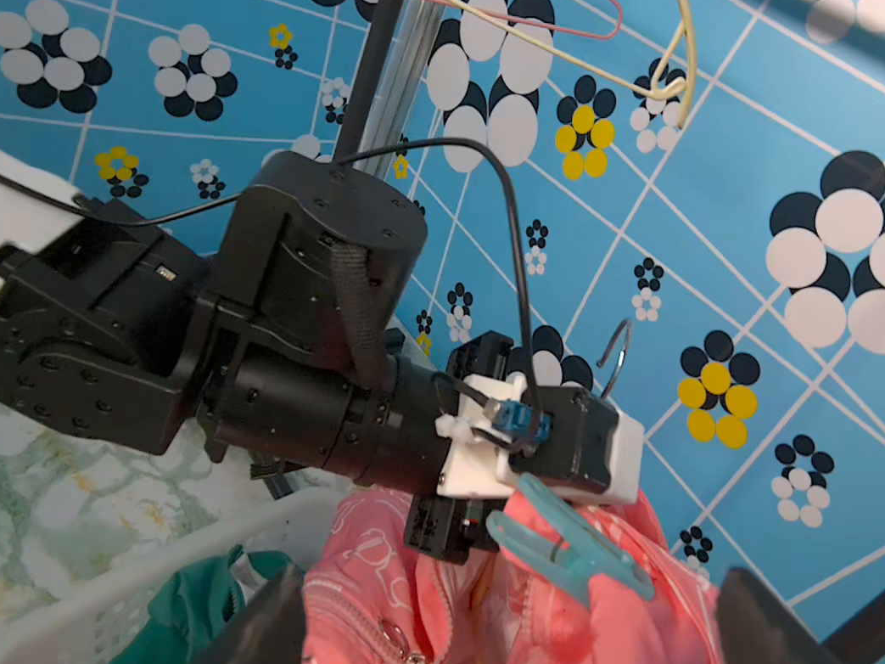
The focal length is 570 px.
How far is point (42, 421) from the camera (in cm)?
22.7
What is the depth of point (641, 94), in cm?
65.4
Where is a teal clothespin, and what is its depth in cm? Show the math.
Location: (580, 554)
Opposite edges: (550, 581), (594, 528)
Span in the image = sqrt((594 - 550)^2 + (581 - 528)^2) = 69 px
Actual span ≈ 2.3 cm
Distance from the camera = focal length * actual span / span in the image = 570 * 2.3 / 69 = 19.0 cm
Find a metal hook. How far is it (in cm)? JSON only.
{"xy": [626, 324], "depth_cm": 69.4}
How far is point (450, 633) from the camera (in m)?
0.282
